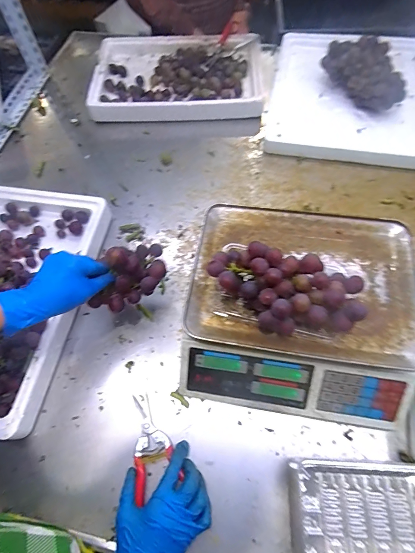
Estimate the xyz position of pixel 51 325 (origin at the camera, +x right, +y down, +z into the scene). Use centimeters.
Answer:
(-26.3, 8.2, 53.2)

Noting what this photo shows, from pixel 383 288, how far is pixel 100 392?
1.560 feet

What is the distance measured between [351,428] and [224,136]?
0.727 metres

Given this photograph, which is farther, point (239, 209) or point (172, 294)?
point (172, 294)

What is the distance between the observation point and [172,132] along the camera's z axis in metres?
0.851

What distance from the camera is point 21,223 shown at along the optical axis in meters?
0.674

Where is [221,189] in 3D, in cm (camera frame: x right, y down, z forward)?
(3.3, -19.8, 72.2)

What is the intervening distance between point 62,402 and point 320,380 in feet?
1.345

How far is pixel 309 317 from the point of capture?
15.82 inches

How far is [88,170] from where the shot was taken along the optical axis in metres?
0.792

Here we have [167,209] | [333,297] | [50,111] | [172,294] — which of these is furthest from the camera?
[50,111]

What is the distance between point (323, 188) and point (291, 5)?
3.426 ft

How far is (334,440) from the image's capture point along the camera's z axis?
47.8 centimetres

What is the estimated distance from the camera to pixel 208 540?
0.429m

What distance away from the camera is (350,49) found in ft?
2.520

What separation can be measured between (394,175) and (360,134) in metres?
0.139

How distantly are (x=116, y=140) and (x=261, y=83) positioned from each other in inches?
16.54

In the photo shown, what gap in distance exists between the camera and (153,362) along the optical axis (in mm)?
544

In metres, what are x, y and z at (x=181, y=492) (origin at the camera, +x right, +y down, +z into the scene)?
(-0.034, 0.286, 0.418)

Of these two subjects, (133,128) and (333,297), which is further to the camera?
(133,128)

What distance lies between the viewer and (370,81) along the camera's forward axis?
2.428 feet

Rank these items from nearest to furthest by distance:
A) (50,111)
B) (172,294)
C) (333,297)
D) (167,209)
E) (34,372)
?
(333,297) → (34,372) → (172,294) → (167,209) → (50,111)
